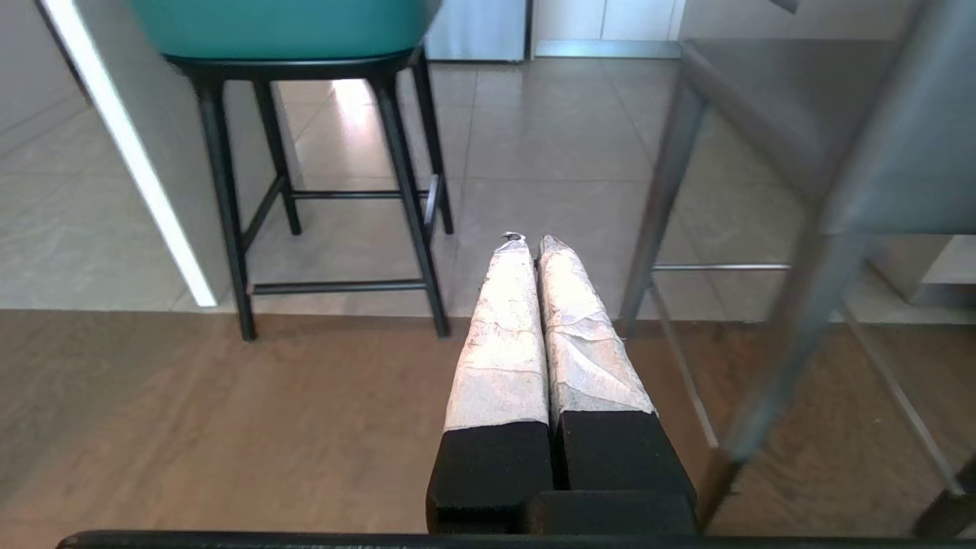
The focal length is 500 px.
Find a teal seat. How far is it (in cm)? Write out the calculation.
Position in the image: (201, 29)
Edge pixels: (145, 30), (426, 30)
Size in pixels = 426 - 145 = 281 px
Physical size ≈ 36.6 cm
Distance from the camera = focal length × physical size / size in pixels = 500 × 36.6 / 281 = 65.1 cm
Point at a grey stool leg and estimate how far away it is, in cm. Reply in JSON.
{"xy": [652, 226], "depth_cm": 84.8}
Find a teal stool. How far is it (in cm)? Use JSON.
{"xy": [259, 40], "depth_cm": 63.5}
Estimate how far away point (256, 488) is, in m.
0.781
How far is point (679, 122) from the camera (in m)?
0.739
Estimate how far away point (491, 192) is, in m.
1.479
